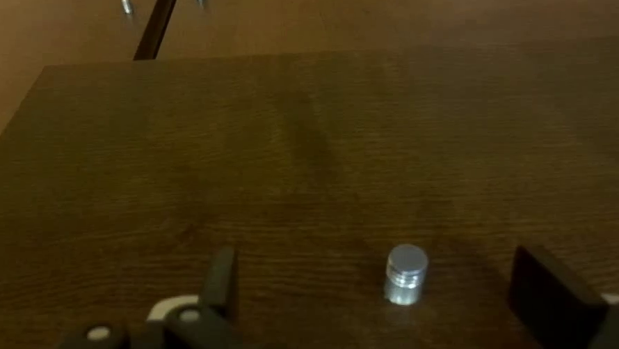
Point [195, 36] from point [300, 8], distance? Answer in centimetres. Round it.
Approx. 13cm
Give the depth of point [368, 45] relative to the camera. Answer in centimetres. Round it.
Approx. 54cm
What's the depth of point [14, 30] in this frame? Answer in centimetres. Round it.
Approx. 60cm
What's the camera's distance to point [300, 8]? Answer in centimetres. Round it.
Approx. 61cm
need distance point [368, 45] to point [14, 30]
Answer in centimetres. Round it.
Approx. 42cm
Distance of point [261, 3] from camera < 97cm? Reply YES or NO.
YES
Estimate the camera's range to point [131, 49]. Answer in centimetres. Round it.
Approx. 55cm
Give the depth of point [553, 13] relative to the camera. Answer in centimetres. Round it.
Approx. 59cm
